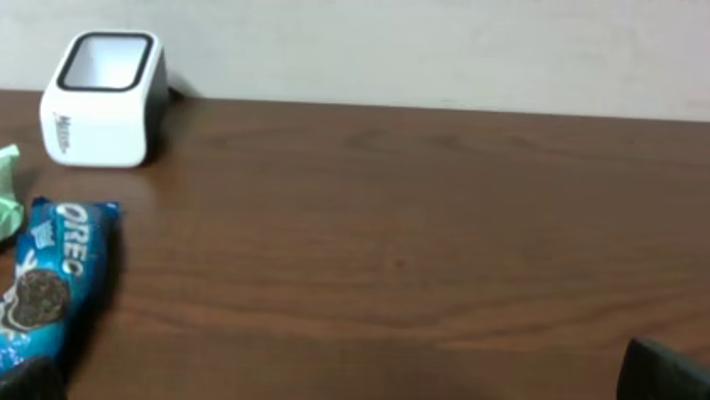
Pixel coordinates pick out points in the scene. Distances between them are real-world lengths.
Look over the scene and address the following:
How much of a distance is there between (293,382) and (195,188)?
21.1cm

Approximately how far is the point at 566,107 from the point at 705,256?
245 millimetres

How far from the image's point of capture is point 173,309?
331 millimetres

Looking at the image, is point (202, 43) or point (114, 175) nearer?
point (114, 175)

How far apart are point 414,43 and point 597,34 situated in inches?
7.19

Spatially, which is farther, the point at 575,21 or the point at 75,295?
the point at 575,21

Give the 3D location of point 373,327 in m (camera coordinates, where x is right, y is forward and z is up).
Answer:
(0.011, 0.327, -0.076)

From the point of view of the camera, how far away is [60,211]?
32.6 centimetres

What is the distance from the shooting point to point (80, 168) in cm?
46.2

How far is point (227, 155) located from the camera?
1.625 feet

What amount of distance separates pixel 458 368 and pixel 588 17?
0.406 m

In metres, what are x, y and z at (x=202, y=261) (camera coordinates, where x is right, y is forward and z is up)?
(-0.104, 0.369, -0.042)

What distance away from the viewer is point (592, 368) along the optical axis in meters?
0.311

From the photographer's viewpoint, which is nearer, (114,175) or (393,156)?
(114,175)

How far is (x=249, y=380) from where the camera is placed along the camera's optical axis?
0.290 meters

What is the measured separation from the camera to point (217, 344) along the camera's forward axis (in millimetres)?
309

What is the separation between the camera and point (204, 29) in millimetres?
560

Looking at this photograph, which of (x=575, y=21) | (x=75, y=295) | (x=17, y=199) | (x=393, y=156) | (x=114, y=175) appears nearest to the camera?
(x=75, y=295)

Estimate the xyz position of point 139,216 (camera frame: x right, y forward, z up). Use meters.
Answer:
(-0.163, 0.409, -0.012)

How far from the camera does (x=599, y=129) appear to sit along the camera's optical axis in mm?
580

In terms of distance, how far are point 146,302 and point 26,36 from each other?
0.400 meters

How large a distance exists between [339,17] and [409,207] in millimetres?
228

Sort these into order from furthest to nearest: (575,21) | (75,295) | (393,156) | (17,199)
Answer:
(575,21)
(393,156)
(17,199)
(75,295)
